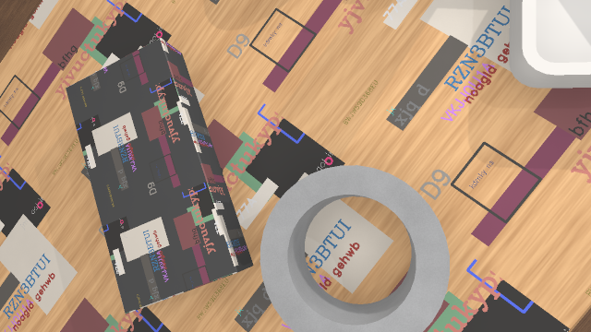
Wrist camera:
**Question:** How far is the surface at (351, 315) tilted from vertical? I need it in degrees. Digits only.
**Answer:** 0

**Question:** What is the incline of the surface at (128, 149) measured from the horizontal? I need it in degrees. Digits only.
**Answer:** 0

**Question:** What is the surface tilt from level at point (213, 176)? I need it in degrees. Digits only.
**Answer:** 90

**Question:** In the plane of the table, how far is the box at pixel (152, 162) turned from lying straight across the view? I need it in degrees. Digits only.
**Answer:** 69

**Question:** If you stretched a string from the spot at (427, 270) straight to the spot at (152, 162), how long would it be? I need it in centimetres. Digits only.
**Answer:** 20.3

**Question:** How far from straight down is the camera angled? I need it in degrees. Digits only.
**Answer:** 15

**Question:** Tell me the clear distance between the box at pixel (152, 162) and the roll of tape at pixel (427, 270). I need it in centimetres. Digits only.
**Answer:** 2.3

